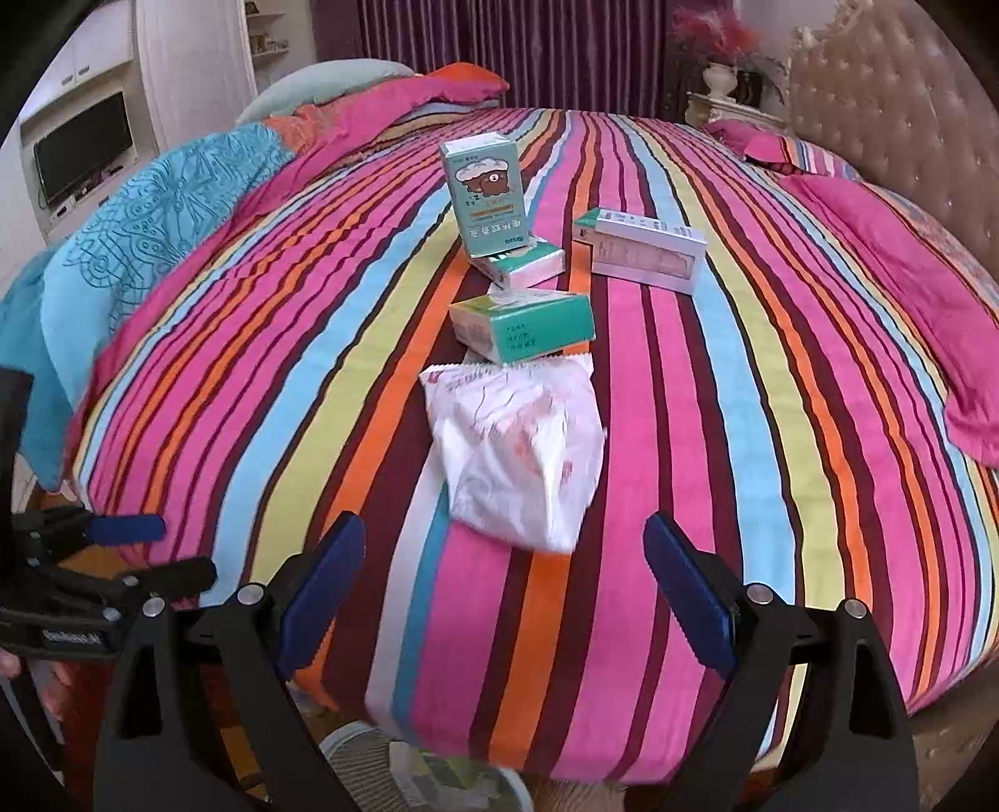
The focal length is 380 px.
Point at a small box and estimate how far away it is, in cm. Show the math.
Position in the image: (524, 266)
Edges: (488, 278), (564, 251)
Span in pixels = sqrt((564 - 488)^2 + (278 - 251)^2) = 81 px
Physical span: about 5.8 cm
Distance from the camera = focal length * physical span / span in pixels = 380 * 5.8 / 81 = 27.2 cm
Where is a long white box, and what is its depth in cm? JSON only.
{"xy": [643, 249], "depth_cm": 24.2}
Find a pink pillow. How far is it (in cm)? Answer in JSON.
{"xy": [741, 135], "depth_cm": 68.4}
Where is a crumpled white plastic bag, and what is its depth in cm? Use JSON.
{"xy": [517, 450], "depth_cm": 12.8}
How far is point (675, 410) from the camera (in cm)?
19.3
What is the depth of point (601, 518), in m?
0.158
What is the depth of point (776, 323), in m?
0.239
